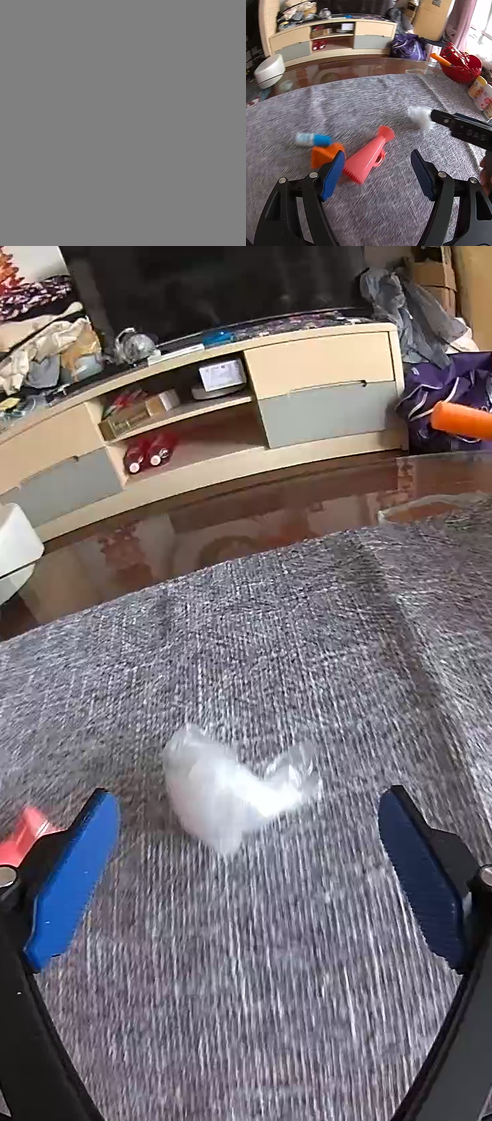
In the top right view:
### how far is the pink toy megaphone at (371, 155) from the small blue-capped tube at (312, 139) in real life
Options: 8.9 cm | 5.4 cm | 3.3 cm | 2.0 cm
8.9 cm

### Looking at this photo, what's the depth of the pink toy megaphone at (371, 155)?
Options: 14.4 cm | 37.7 cm | 23.3 cm
14.4 cm

### Looking at this photo, what's the depth of the red openwork basket at (462, 66)?
Options: 21.5 cm | 30.2 cm
30.2 cm

### What's the camera-distance offset of the wrapper at (420, 117) beyond the small blue-capped tube at (312, 139)?
Options: 2.6 cm | 3.7 cm | 1.9 cm
3.7 cm

### Tell me how far into the scene the point at (311, 105) sits, measured from the camera.
Options: 21.5 cm | 66.4 cm | 37.8 cm
21.5 cm

### Work out how far the point at (314, 128) is from the camera's viewpoint.
Options: 18.8 cm | 8.6 cm
18.8 cm

